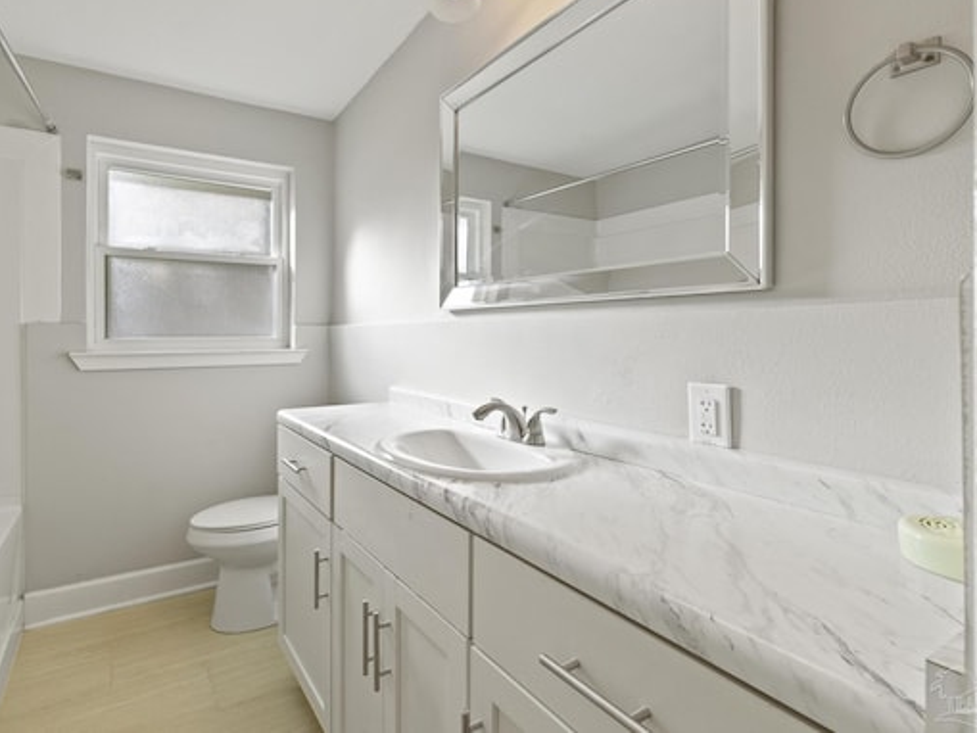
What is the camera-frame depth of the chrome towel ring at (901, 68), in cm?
70.9
